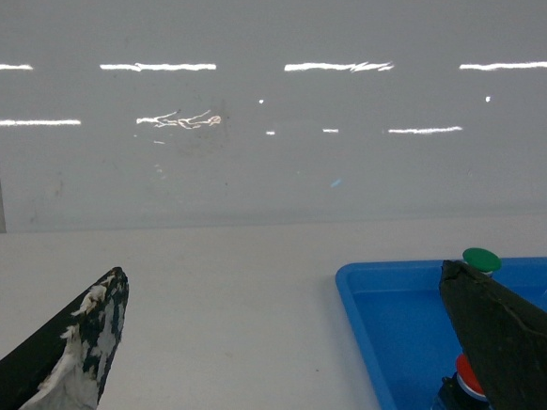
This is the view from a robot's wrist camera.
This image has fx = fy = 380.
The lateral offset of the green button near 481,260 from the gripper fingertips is 0.241 meters to the right.
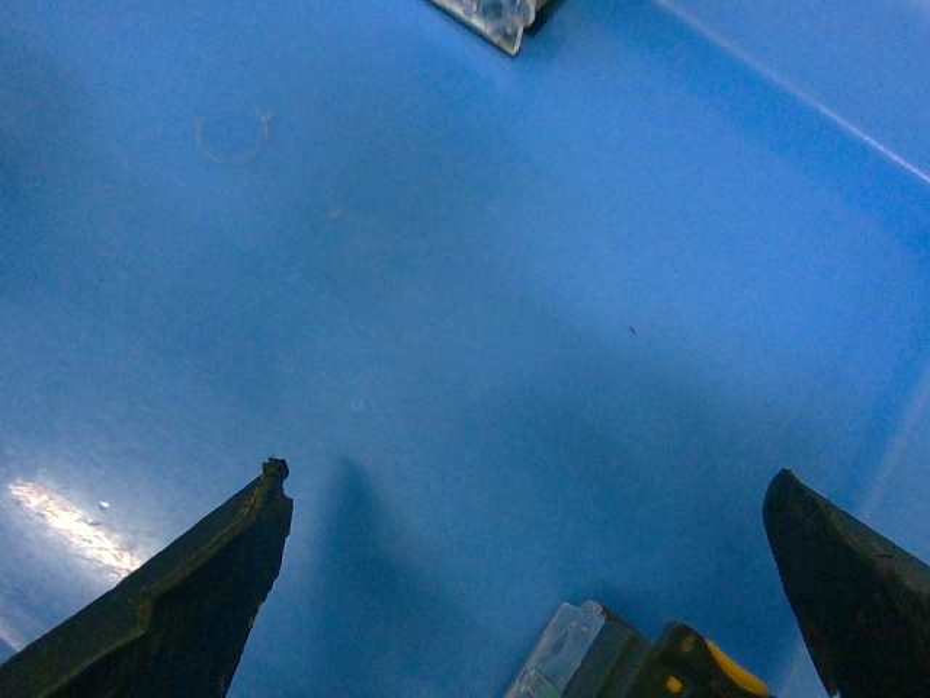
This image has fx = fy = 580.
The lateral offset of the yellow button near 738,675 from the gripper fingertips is 0.035 meters to the right.
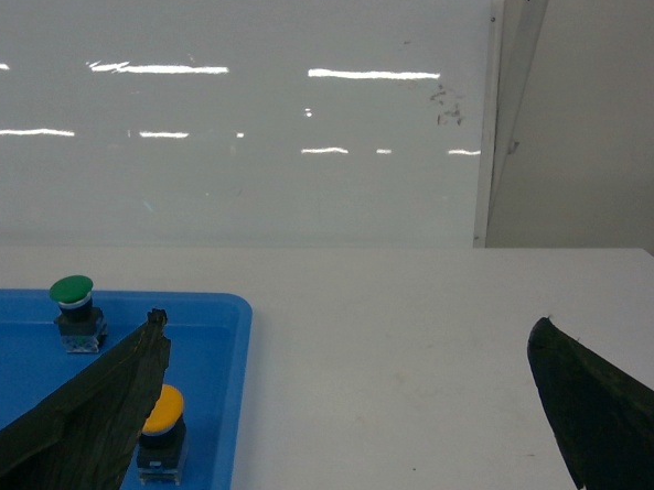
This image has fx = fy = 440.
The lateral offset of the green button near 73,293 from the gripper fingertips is 0.233 meters to the left.
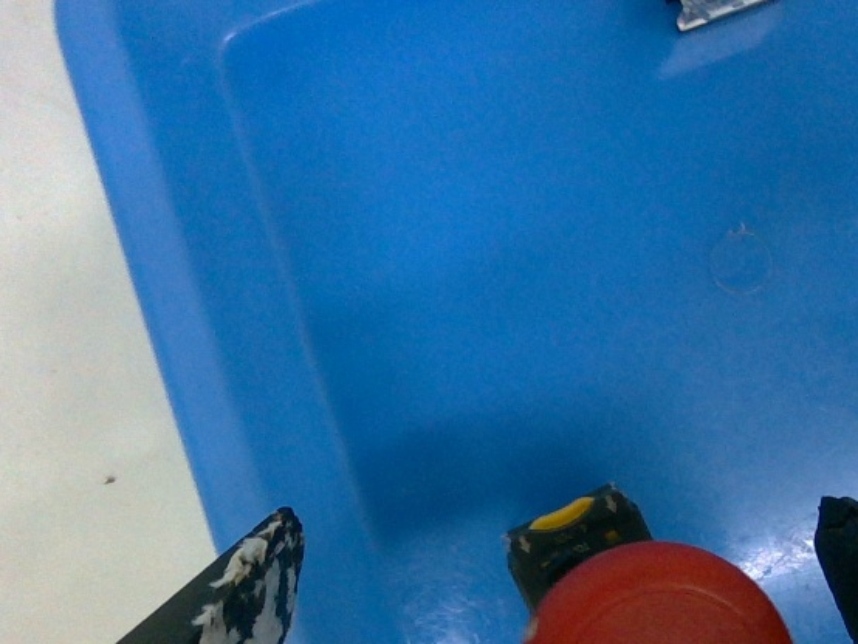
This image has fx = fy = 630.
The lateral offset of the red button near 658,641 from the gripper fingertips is 0.009 meters to the right.
